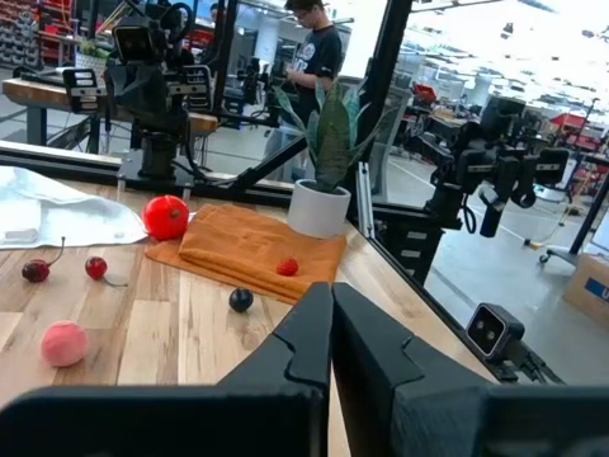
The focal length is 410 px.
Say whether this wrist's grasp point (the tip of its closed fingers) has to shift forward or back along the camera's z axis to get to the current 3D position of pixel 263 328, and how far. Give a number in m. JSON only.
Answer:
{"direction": "forward", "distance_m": 0.305}

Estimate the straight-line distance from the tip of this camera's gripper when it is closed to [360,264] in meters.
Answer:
0.523

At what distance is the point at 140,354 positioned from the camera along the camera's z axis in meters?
0.338

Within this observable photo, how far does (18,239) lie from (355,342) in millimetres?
501

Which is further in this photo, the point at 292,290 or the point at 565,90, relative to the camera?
the point at 565,90

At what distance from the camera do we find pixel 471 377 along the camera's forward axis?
0.060 metres

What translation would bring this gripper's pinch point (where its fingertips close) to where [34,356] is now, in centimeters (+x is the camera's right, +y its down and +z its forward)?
(-21.6, 7.8, 20.1)

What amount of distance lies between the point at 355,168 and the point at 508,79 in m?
4.717

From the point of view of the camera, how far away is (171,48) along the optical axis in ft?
1.929

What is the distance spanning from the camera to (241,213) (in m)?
0.677

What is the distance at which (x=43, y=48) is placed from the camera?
4.643 metres

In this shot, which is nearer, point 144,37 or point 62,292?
point 62,292

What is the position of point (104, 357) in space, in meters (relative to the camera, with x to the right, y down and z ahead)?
(-0.161, 0.104, 0.326)

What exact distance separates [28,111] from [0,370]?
5.333ft

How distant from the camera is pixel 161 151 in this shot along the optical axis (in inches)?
27.93

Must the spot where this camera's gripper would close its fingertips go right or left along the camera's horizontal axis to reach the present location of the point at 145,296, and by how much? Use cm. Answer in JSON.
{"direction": "left", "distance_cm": 17.2}

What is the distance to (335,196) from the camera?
2.156 feet

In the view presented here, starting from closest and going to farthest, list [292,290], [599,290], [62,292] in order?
1. [62,292]
2. [292,290]
3. [599,290]

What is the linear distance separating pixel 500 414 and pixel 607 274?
12.729ft

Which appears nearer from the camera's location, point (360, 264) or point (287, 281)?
point (287, 281)

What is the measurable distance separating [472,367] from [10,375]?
41.6cm

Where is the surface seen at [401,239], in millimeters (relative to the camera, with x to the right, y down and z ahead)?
(209, 23, 888)

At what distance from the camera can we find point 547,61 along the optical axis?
455.7cm

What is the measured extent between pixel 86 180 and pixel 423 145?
27.38 inches

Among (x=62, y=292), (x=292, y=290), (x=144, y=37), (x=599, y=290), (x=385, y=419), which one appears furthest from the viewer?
(x=599, y=290)

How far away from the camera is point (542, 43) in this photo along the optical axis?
450.6 centimetres

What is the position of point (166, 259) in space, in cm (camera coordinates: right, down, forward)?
(-16.6, 3.8, 49.3)
